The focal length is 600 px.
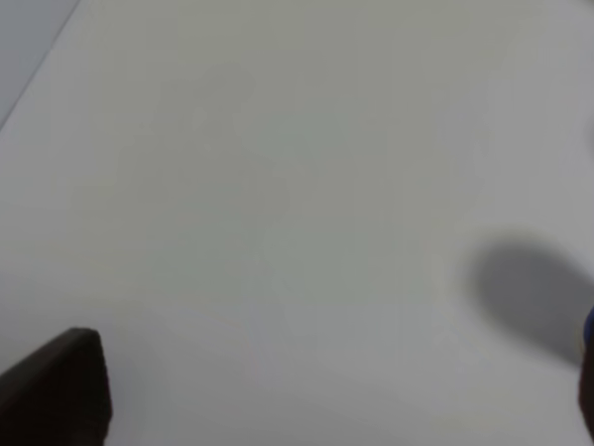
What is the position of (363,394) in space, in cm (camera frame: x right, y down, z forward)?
(3.7, 9.6, 34.0)

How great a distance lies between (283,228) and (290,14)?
0.789 ft

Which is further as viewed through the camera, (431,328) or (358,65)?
(358,65)

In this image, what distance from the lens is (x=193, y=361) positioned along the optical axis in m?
0.347

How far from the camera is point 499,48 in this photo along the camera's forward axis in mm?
536

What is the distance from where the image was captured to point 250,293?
0.378 meters

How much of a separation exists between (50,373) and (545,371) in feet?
1.062

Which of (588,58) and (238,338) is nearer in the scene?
(238,338)

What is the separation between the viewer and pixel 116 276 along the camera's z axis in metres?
0.381

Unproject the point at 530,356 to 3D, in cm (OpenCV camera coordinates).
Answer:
(13.8, 7.9, 36.0)

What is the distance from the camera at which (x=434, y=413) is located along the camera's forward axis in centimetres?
33.5

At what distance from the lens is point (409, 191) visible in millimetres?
438

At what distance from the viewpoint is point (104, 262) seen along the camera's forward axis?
15.26 inches

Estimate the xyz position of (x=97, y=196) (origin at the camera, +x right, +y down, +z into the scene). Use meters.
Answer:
(-0.138, -0.019, 0.423)

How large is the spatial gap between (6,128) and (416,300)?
329mm

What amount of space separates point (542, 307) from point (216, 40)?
34.1 centimetres

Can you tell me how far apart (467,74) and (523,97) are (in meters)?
0.049

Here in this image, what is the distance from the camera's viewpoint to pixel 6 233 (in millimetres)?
399

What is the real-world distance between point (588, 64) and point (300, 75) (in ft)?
0.826

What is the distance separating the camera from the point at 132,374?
340mm
